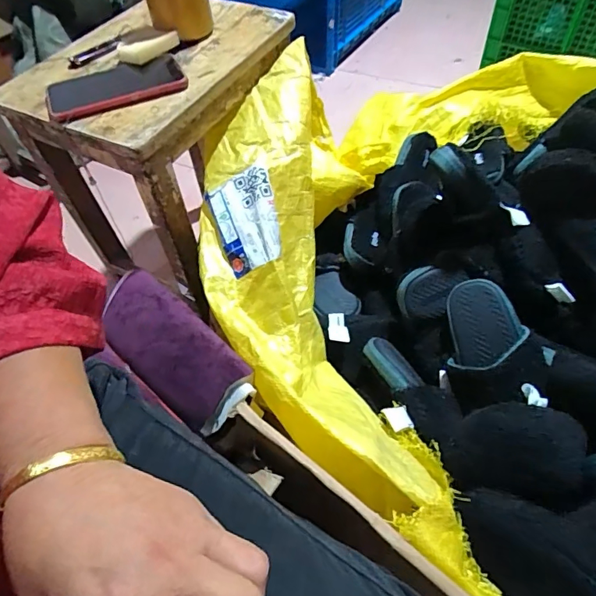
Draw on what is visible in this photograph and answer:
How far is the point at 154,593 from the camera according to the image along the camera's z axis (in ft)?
0.582

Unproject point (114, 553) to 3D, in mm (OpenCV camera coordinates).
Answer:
(-77, 107, 187)

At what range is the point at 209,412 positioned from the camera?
1.601 feet

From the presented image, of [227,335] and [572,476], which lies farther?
[227,335]

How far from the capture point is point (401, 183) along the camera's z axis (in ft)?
2.308

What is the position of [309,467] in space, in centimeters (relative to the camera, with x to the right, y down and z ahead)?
(1.1, 15.9, 41.9)

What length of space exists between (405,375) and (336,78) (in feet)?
4.064

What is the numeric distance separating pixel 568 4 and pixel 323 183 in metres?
0.819

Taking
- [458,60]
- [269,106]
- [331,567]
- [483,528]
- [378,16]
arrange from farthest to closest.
[378,16] → [458,60] → [269,106] → [483,528] → [331,567]

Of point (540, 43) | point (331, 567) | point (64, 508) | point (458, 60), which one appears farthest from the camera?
point (458, 60)

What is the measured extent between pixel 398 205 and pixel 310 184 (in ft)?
0.461

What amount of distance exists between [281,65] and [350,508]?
1.949ft

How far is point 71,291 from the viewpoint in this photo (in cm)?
27.9

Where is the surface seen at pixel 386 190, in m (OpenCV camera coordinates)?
(0.143, -0.175, 0.725)

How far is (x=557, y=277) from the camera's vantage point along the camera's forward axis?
53.6 cm

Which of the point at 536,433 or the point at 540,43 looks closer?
the point at 536,433

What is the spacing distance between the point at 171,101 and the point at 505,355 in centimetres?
50.0

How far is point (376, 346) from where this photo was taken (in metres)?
0.580

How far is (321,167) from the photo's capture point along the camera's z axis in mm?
706

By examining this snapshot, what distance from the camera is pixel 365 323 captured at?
644mm

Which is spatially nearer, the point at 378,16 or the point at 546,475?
the point at 546,475

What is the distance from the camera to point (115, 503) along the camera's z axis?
0.207 m

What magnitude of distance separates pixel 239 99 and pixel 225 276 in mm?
267
